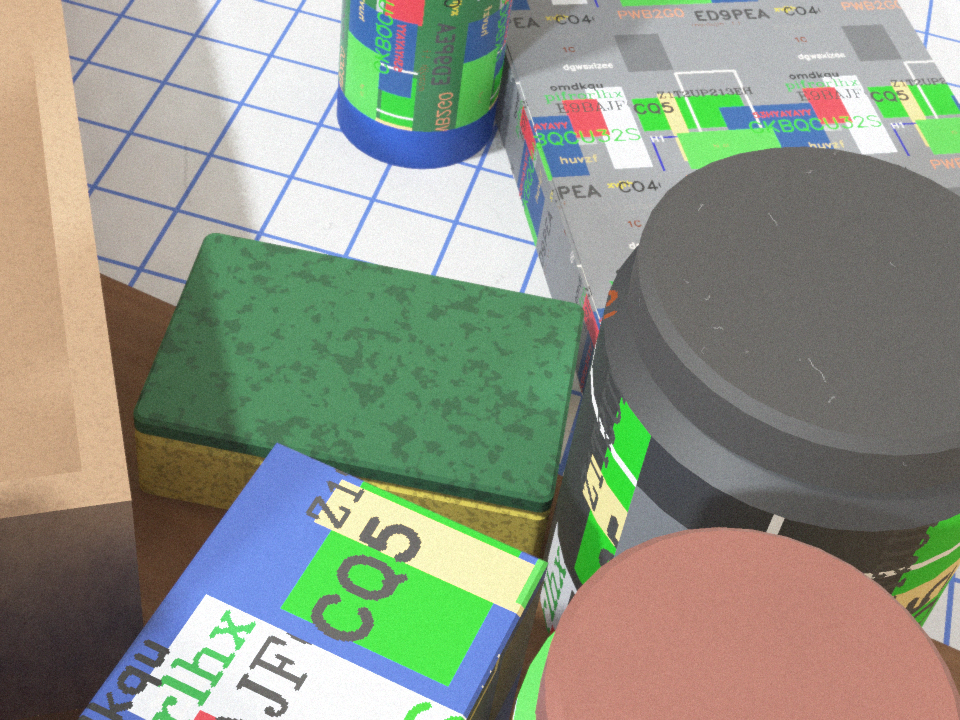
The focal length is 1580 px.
The distance from the sponge near (x=361, y=384) to the jar near (x=778, y=374) is 5.1 inches.
The estimated depth of the jar near (x=778, y=374) from the camera is 11.0 inches.
The depth of the spot at pixel (x=739, y=314) is 11.4 inches.
